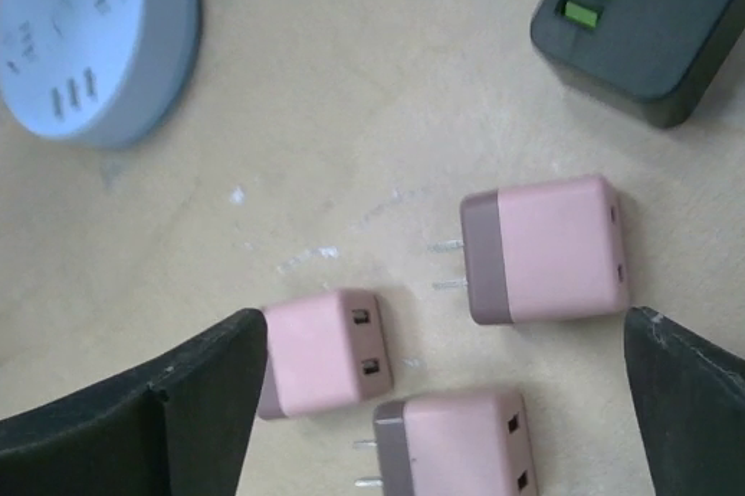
I need to line up with the pink plug seen at [327, 361]. How far sideways? Tell me briefly. -> It comes to 4.2 centimeters to the left.
Would a 1.4 centimeters advance of the TCP along its approach vector fall short of the pink plug seen at [327, 361]? Return a boolean. -> True
